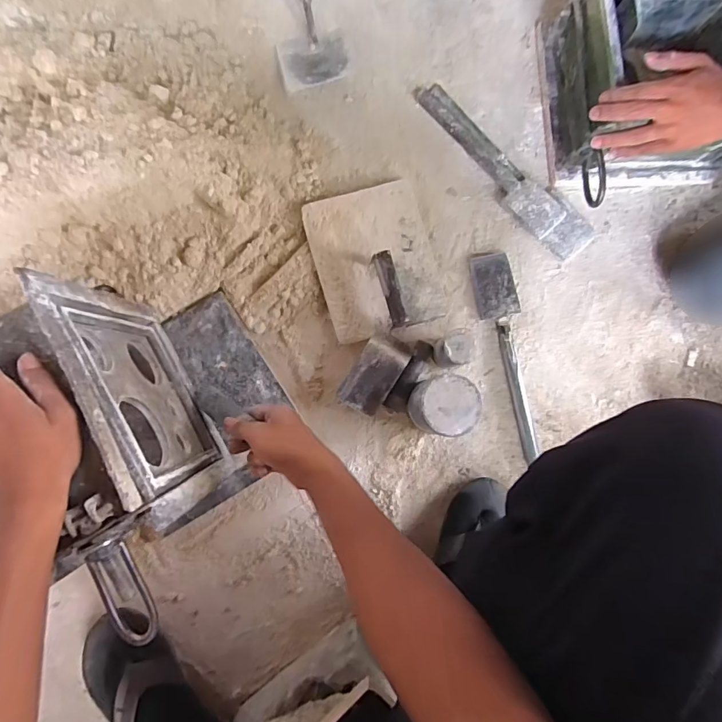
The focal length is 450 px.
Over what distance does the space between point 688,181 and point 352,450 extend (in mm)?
631

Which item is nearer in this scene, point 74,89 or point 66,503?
point 66,503

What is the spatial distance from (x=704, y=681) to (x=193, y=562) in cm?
56.7

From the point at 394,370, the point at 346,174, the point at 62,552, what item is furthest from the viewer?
the point at 346,174

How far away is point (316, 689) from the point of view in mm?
532

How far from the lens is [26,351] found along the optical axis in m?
0.38

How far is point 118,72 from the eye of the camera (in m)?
0.65

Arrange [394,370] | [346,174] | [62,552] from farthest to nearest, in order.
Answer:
1. [346,174]
2. [394,370]
3. [62,552]

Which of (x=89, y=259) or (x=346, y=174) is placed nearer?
(x=89, y=259)

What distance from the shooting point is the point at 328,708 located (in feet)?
1.50

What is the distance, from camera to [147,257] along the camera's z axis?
59.2 cm

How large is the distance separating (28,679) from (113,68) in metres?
0.74

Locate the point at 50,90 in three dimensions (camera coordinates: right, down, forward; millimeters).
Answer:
(-424, -369, 610)

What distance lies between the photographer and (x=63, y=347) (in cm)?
36.7

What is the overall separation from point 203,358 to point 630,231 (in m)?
0.64

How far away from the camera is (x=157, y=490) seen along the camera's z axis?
39.7 cm

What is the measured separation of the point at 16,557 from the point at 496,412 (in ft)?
1.79

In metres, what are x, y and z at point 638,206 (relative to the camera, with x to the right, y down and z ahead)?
(0.410, -0.228, 0.660)

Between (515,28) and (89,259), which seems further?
(515,28)

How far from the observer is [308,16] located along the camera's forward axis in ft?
2.12

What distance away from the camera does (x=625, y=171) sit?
0.65 m

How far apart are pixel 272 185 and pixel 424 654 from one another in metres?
0.57

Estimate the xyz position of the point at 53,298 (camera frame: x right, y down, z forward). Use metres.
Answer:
(-0.271, -0.055, 0.394)
